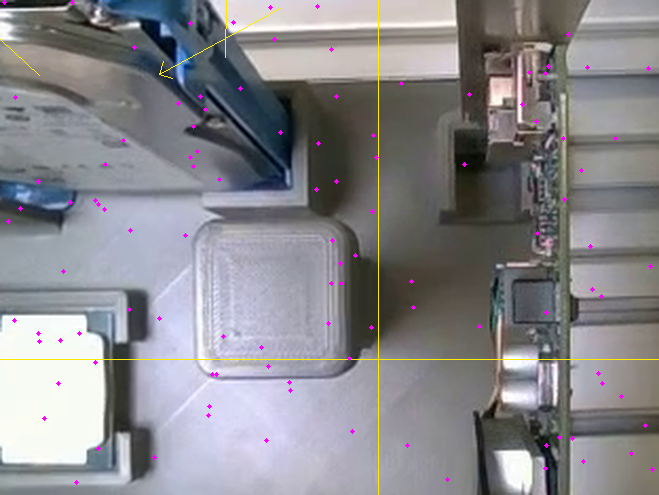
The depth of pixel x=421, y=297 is 0.285 m.
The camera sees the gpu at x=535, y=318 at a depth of 0.156 m.
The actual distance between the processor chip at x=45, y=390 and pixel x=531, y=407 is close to 0.186 m.
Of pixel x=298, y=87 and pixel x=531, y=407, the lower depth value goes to pixel x=531, y=407.
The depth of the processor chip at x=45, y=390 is 0.285 m.
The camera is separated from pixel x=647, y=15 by 0.288 m.
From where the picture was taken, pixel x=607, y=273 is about 0.283 m away.
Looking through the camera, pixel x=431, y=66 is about 0.297 m away.
